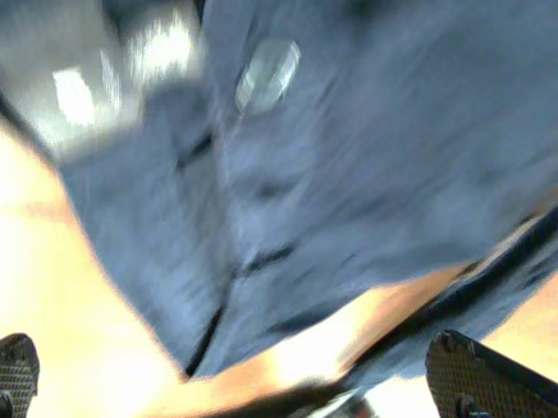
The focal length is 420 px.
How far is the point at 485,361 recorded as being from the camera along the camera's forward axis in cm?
8.0

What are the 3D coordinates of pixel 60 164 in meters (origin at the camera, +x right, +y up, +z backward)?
(-0.068, 0.014, -0.122)

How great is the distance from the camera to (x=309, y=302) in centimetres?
32.4

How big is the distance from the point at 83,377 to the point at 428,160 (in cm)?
24.2

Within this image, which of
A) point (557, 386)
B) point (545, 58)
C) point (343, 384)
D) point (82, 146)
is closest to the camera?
point (557, 386)

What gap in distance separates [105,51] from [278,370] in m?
0.37

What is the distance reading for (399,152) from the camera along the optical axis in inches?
9.84

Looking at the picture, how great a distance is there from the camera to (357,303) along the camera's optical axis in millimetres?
413

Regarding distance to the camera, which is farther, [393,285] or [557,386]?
[393,285]

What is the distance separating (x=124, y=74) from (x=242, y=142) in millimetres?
59

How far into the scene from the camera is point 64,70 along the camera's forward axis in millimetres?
105

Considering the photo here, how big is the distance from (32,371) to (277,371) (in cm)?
35.3

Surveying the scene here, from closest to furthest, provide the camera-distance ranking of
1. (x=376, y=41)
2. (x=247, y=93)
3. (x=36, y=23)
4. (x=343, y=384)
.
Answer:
(x=36, y=23) < (x=247, y=93) < (x=376, y=41) < (x=343, y=384)

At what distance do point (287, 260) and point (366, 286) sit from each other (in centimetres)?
14.3

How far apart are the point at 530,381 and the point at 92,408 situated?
247 mm

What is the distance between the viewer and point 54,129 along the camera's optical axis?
114 millimetres

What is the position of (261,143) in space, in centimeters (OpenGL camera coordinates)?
(-0.8, 2.7, -17.3)

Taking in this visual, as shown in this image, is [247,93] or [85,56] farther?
[247,93]

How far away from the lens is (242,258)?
0.739ft

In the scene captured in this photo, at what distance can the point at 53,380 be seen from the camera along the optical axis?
197mm

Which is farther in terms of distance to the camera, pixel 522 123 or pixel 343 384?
pixel 343 384

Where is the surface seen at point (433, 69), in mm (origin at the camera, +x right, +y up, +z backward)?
(75, 69, -213)

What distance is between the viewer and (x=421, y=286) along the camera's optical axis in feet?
1.71
